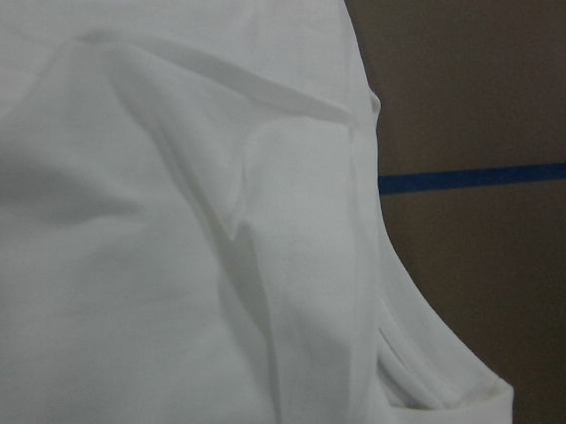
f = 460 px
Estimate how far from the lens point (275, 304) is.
About 16.9 cm.

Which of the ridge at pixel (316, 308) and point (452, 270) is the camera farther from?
That would be point (452, 270).

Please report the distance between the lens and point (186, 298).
It's about 16.8 cm away.

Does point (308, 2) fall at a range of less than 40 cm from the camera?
Yes

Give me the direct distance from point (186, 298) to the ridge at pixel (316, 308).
Looks like 4.8 cm.

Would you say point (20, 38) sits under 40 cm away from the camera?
Yes

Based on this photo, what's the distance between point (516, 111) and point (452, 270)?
approx 11.8 cm

